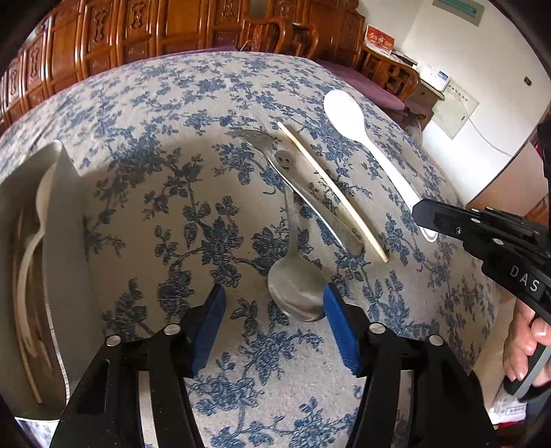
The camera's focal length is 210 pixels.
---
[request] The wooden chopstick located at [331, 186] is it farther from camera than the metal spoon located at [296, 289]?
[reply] Yep
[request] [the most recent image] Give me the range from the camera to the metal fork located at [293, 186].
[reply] ~18.2 cm
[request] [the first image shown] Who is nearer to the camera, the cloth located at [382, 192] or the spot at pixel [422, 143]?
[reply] The cloth located at [382, 192]
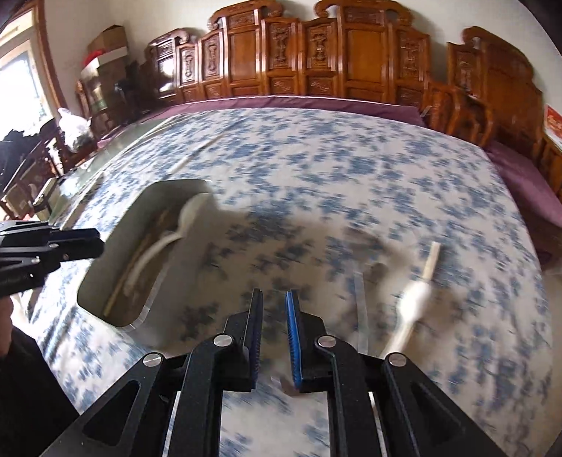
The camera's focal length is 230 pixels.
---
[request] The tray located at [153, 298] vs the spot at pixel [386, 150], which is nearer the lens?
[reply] The tray located at [153, 298]
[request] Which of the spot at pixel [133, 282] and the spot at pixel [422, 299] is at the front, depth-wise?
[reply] The spot at pixel [422, 299]
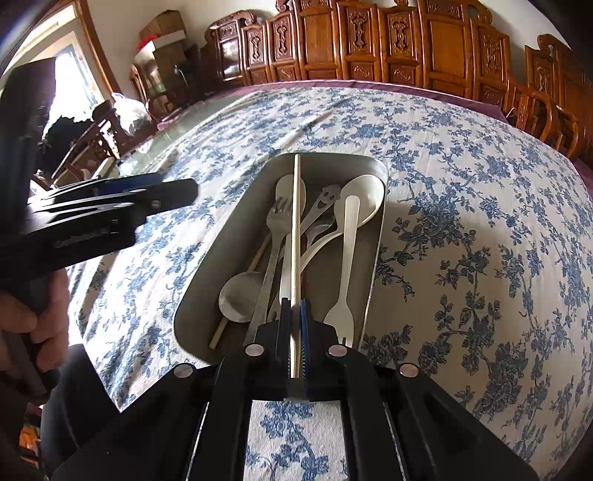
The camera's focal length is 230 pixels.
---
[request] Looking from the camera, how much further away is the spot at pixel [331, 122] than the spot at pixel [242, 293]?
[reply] ~18.7 cm
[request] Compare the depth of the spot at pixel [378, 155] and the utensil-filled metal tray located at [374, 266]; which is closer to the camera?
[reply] The utensil-filled metal tray located at [374, 266]
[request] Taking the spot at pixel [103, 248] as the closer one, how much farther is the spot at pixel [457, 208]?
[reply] ~13.3 cm
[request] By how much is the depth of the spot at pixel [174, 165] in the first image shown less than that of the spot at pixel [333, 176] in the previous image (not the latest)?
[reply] 18.1 cm
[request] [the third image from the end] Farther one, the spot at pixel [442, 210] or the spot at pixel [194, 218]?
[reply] The spot at pixel [194, 218]
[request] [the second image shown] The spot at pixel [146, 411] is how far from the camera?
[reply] ~3.8 cm
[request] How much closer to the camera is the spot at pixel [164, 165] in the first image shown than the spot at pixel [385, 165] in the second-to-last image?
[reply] 19.7 cm
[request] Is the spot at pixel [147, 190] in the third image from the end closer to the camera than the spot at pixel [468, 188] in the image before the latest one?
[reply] Yep
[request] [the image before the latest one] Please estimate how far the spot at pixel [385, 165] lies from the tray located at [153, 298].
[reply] ~39.3 cm
